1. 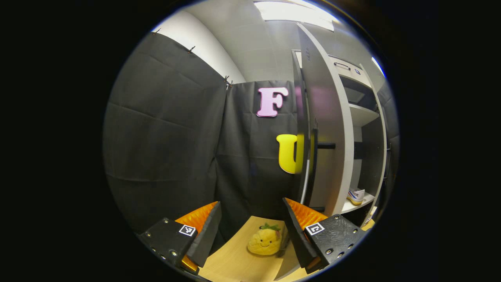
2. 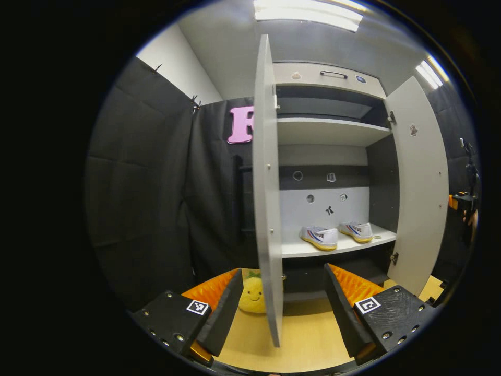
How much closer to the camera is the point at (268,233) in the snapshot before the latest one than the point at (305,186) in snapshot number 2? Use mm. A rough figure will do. 209mm.
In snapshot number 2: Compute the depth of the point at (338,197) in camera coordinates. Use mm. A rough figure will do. 678mm.
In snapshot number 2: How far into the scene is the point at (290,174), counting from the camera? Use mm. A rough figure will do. 686mm.
